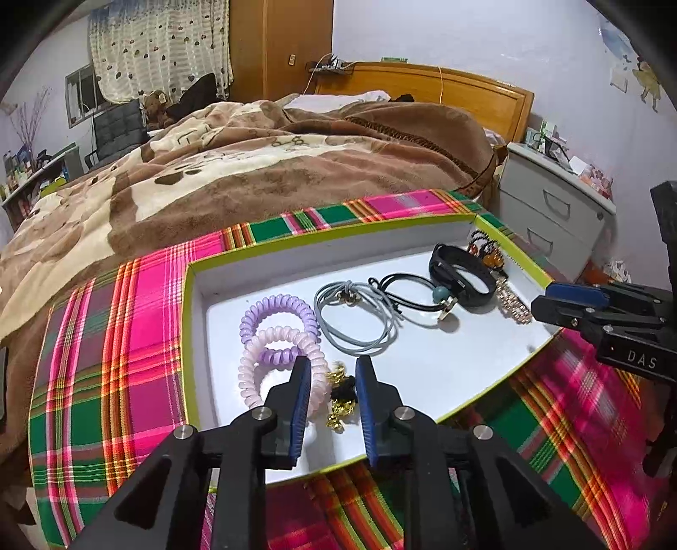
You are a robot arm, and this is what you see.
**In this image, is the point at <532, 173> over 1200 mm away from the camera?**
No.

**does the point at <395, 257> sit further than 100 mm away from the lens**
Yes.

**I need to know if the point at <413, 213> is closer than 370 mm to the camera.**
Yes.

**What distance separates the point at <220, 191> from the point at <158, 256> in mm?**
Approx. 285 mm.

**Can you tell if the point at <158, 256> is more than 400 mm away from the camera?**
No.

